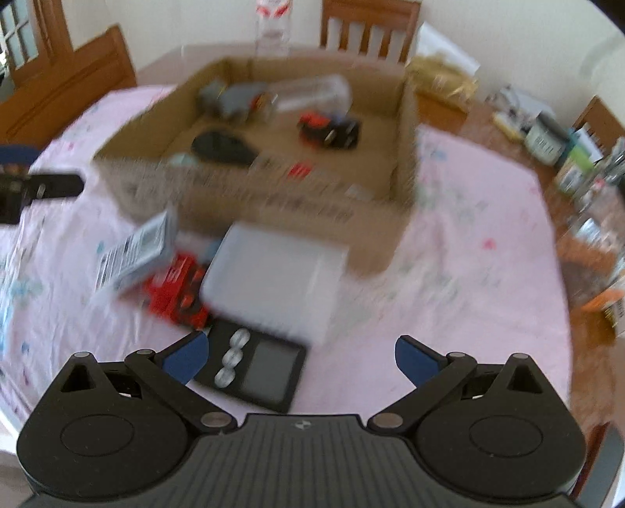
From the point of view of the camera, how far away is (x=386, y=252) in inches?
7.45

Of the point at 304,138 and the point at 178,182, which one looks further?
the point at 304,138

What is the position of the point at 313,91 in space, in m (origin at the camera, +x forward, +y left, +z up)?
(0.275, -0.010, 0.192)

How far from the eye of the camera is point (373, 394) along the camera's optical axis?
17.8 cm

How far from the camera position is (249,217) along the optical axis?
0.197m

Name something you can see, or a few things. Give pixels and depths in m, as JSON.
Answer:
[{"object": "black scale", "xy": [258, 367], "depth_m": 0.179}, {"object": "white box", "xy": [274, 281], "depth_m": 0.176}, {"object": "red pack", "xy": [176, 289], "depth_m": 0.182}, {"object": "printed packet", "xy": [137, 250], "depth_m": 0.193}]

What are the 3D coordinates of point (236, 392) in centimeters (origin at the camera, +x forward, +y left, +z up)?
(17.0, 4.3, -7.9)

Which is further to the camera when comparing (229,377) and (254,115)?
(254,115)

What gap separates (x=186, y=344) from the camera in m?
0.108

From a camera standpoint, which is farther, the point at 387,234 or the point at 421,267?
the point at 421,267

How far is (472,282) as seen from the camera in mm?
225

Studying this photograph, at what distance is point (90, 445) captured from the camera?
0.125 ft

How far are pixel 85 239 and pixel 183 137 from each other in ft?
0.511

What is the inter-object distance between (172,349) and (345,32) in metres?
1.269

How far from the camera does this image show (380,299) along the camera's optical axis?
0.214m

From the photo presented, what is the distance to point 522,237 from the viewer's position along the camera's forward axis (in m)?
0.256

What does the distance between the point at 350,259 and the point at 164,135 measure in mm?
236

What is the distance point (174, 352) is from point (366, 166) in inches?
9.61
